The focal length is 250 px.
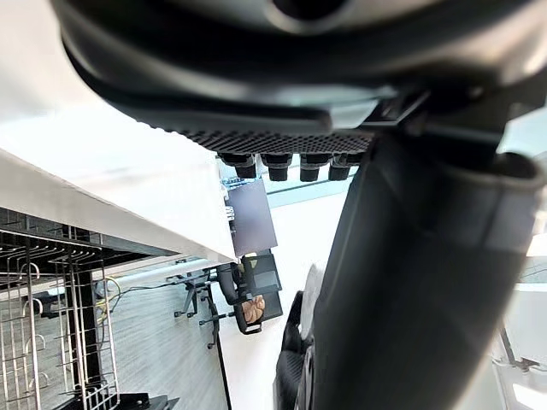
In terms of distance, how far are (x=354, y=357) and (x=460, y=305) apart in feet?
0.081

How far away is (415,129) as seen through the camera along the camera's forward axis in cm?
5.0

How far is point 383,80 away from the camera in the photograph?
4.5cm

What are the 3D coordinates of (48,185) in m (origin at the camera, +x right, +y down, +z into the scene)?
(-0.133, -0.019, 0.140)

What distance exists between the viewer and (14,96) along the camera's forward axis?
0.408 ft

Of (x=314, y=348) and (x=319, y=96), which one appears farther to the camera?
(x=314, y=348)

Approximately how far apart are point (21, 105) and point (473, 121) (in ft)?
0.646

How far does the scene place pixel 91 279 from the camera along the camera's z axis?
56.9 cm

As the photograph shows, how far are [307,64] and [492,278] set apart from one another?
0.051 metres

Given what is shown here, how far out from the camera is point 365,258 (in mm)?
55

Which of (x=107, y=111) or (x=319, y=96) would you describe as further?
(x=107, y=111)

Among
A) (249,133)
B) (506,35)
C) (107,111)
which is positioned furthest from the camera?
(107,111)

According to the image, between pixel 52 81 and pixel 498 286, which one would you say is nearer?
pixel 498 286

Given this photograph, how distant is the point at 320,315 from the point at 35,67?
207mm

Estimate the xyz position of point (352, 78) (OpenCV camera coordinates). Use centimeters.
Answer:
(1.2, -2.5, 4.5)

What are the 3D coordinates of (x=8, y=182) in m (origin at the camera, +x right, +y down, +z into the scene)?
(-0.132, -0.018, 0.117)

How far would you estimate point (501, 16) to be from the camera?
0.115 ft

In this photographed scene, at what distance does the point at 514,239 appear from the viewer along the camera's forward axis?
0.045m

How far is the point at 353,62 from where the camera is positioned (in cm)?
4.3

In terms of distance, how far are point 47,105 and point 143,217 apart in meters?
0.110

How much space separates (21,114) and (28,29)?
59 millimetres

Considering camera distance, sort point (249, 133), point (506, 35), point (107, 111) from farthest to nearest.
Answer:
point (107, 111), point (249, 133), point (506, 35)

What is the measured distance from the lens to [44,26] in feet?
0.513
